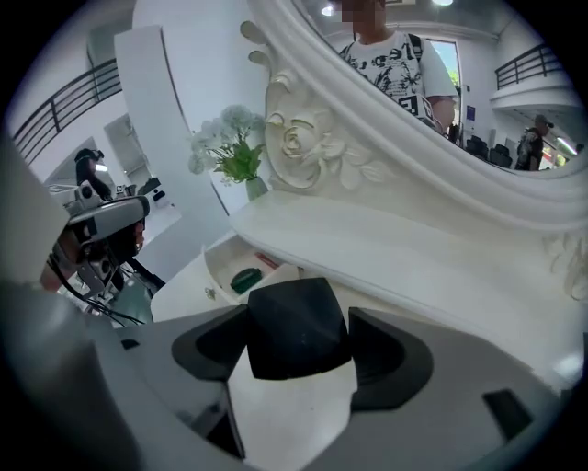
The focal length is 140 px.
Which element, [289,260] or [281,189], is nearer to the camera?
[289,260]

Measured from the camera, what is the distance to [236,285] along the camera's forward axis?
218 mm

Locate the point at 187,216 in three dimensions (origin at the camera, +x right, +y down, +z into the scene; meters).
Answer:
(-0.602, -0.123, 0.660)

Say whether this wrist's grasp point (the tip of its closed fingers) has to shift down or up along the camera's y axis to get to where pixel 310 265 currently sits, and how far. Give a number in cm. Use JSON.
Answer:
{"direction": "up", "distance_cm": 2.5}

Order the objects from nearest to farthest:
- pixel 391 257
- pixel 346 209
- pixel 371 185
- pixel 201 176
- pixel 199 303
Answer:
pixel 391 257 → pixel 371 185 → pixel 346 209 → pixel 199 303 → pixel 201 176

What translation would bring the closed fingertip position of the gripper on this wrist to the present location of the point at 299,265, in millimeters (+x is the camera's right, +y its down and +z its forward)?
(12, -23, 46)

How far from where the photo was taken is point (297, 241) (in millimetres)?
170

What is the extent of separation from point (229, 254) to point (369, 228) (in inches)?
10.07

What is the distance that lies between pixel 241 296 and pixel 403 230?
0.219 meters

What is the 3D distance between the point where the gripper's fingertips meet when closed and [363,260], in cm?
8.5

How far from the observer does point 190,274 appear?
29.7cm

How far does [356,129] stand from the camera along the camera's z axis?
4.99 inches

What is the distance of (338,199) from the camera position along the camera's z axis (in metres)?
0.215

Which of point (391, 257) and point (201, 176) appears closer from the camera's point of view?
point (391, 257)

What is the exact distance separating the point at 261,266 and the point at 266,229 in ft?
0.308

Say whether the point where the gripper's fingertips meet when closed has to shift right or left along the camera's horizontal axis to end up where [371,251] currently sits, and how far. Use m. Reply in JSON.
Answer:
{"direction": "right", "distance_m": 0.088}

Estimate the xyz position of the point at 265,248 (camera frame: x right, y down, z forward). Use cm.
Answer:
(-4.0, 1.4, 18.0)

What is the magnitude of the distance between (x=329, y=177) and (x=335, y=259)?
0.430 ft

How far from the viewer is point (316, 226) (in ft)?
0.609

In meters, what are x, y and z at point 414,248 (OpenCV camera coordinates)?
(0.133, 0.011, 0.127)

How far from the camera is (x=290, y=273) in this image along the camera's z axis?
0.202 metres

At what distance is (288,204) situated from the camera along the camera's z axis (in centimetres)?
24.7

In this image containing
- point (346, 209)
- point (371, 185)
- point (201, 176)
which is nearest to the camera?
point (371, 185)

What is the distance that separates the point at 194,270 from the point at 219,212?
58.4 cm

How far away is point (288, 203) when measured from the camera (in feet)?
0.814

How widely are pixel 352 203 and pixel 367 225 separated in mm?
51

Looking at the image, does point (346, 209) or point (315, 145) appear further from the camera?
point (346, 209)
